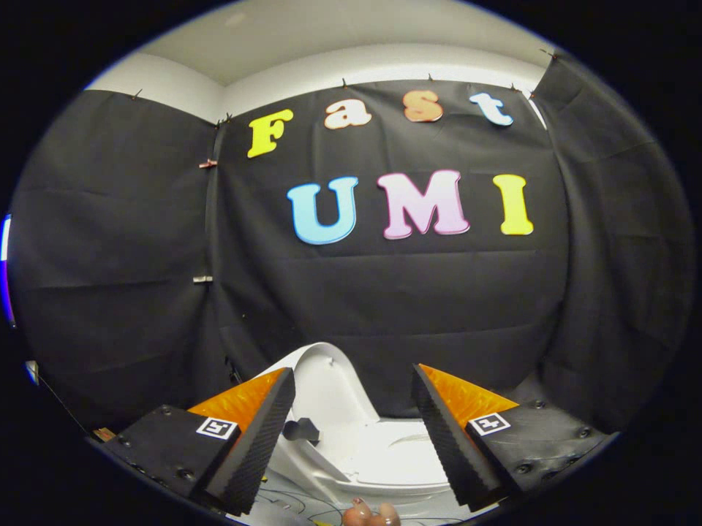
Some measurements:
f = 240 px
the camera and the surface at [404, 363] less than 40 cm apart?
no
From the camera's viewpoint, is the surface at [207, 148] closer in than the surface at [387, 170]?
no
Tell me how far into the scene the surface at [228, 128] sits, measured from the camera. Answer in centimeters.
Around 132.6 cm.
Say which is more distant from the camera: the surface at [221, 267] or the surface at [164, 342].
It's the surface at [221, 267].
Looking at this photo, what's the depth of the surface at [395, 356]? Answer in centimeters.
97.6 cm or so.
